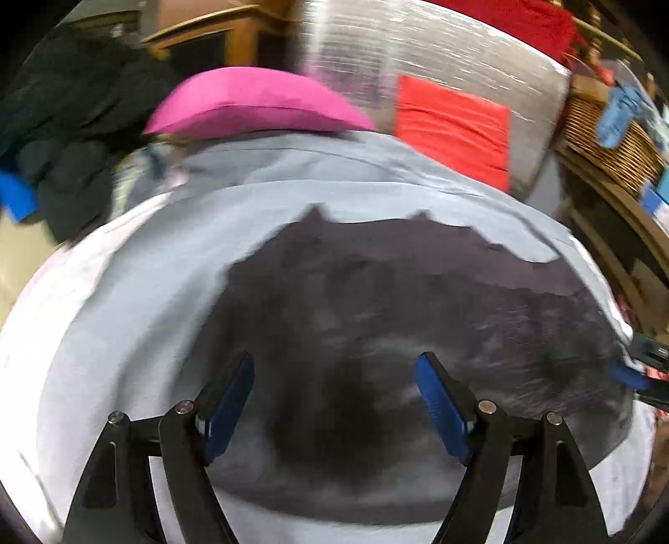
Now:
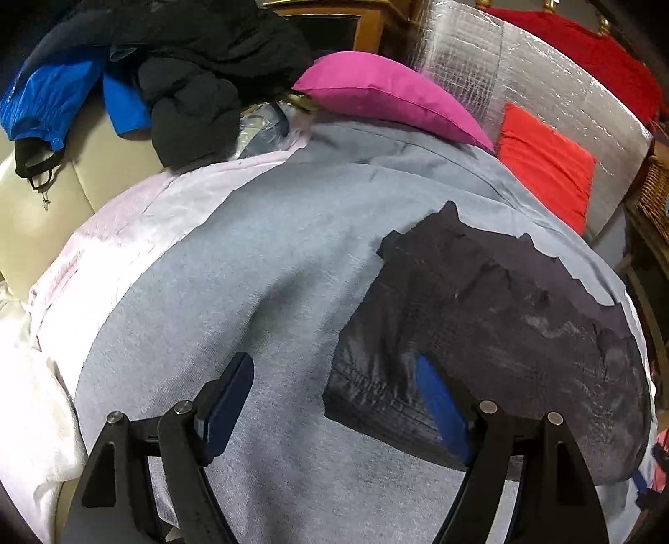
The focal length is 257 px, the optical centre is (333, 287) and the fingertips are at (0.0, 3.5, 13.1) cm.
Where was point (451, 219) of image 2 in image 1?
[315, 223]
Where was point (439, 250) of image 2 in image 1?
[283, 267]
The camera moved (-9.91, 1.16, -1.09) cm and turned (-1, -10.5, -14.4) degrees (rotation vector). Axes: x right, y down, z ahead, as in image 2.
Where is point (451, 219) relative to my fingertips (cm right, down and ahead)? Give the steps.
Match in image 1: (315, 223)
Lens distortion: too large to triangulate
Estimated depth: about 29.5 cm
Right of the camera: about 15.1 cm
Down from the camera: about -8.7 cm
From the fingertips = (right, down, depth) - fingertips = (15.1, -8.7, 29.5) - (0.0, 3.5, 13.1) = (15.1, -12.2, 16.4) cm
Between the fingers? no
